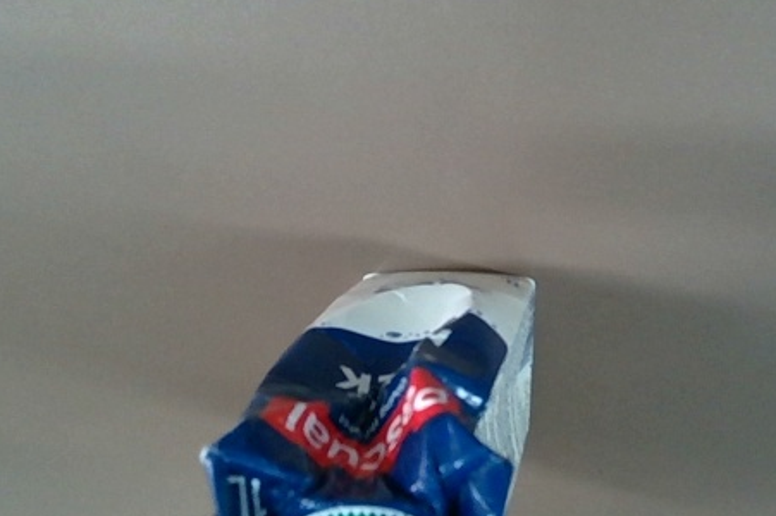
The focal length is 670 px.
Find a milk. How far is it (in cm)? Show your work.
Position in the image: (396, 417)
Opposite edges: (205, 466), (517, 466)
Span in pixels = 517 - 205 = 312 px
Actual span ~ 5.2 cm
Distance from the camera = focal length * actual span / span in pixels = 670 * 5.2 / 312 = 11.2 cm
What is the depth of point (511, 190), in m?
0.270
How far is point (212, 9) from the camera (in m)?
0.269
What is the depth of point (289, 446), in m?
0.114
